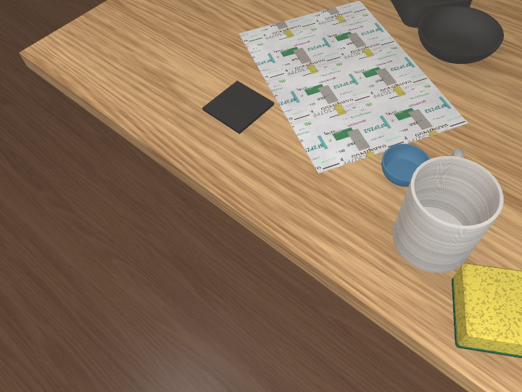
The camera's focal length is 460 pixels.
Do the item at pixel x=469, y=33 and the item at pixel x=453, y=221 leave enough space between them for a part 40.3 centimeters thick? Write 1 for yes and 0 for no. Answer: 0
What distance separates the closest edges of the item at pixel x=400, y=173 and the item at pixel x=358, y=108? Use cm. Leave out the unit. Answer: 1.6
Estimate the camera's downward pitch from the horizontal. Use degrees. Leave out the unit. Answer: 55
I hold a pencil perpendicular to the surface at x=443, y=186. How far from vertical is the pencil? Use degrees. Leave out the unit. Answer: 90
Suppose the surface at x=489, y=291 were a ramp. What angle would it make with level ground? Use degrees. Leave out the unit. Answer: 0
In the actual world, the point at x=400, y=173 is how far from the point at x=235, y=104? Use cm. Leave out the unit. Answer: 23.4
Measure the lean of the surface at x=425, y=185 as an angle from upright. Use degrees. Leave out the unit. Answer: 0
